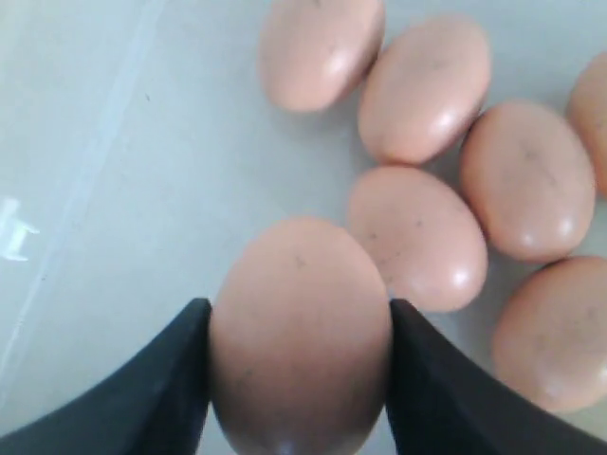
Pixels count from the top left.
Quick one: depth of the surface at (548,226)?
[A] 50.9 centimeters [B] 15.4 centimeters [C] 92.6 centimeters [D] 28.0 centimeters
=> B
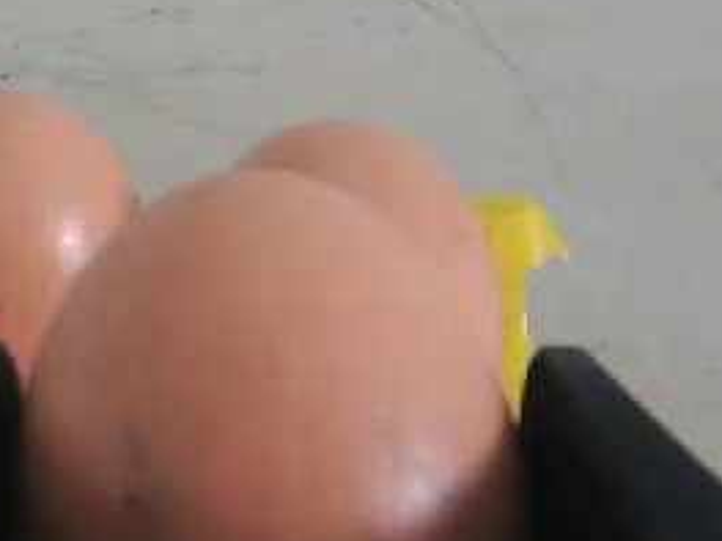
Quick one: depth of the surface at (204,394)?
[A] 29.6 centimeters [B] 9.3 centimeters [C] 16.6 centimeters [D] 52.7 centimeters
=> B
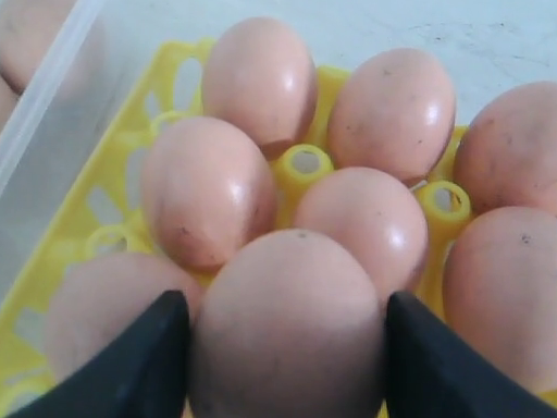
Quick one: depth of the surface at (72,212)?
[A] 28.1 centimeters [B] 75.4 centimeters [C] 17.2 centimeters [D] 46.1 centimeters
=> C
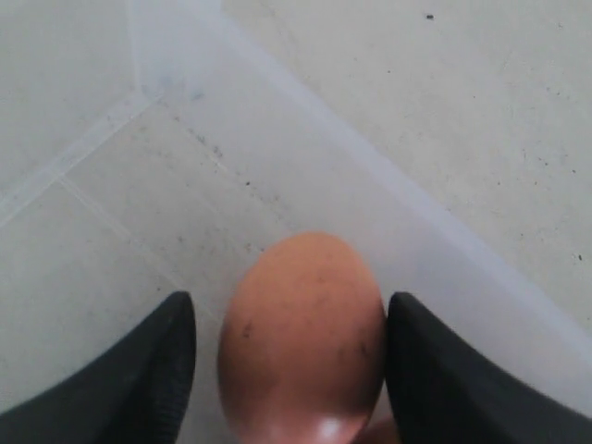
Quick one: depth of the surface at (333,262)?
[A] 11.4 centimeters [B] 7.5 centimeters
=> A
